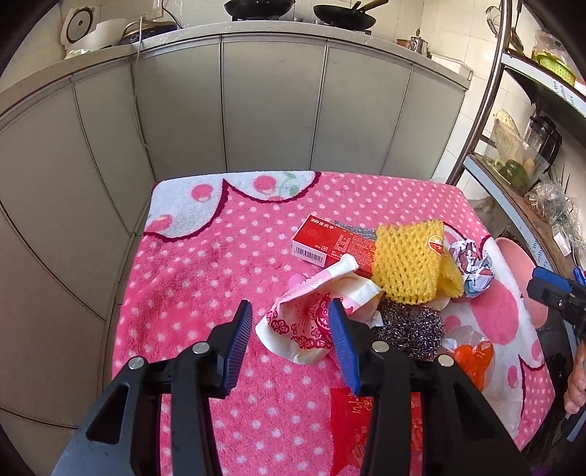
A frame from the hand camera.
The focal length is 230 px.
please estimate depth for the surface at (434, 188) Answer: About 324 mm
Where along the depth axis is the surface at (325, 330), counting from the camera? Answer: About 146 mm
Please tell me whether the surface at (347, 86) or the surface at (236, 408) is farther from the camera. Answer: The surface at (347, 86)
